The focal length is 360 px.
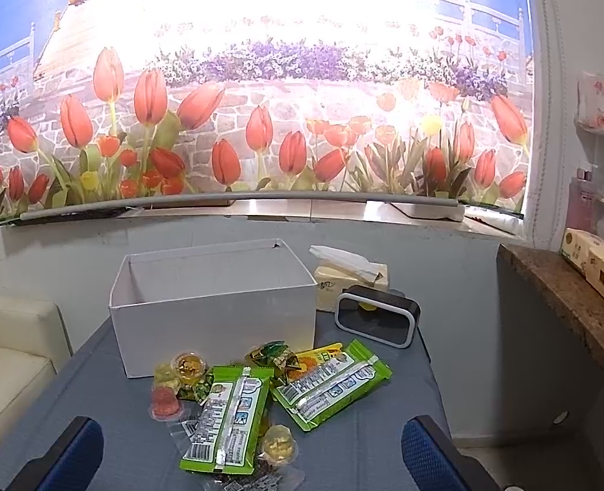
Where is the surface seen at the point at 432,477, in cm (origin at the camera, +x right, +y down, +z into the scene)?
(4.0, 6.3, 8.3)

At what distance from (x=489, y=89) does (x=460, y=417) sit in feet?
3.035

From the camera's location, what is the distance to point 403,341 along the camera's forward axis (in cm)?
54.6

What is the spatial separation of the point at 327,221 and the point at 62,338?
875mm

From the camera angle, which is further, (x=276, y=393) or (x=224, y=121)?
(x=224, y=121)

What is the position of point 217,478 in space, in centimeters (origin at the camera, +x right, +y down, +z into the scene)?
(-8.2, 23.6, 30.5)

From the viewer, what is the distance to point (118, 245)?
841mm

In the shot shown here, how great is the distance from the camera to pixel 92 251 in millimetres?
847

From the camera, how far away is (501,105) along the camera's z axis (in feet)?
2.372

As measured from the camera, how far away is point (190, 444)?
1.136 feet

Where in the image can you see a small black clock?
[375,316]

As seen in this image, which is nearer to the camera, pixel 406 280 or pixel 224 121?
pixel 224 121

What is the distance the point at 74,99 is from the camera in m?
0.668

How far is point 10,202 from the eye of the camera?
0.733 meters

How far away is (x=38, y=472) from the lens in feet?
0.186

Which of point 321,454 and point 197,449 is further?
point 321,454

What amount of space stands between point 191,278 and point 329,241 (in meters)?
0.322

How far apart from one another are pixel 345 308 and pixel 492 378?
644mm

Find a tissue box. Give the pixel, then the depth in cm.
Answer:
(352, 278), 62.6 cm
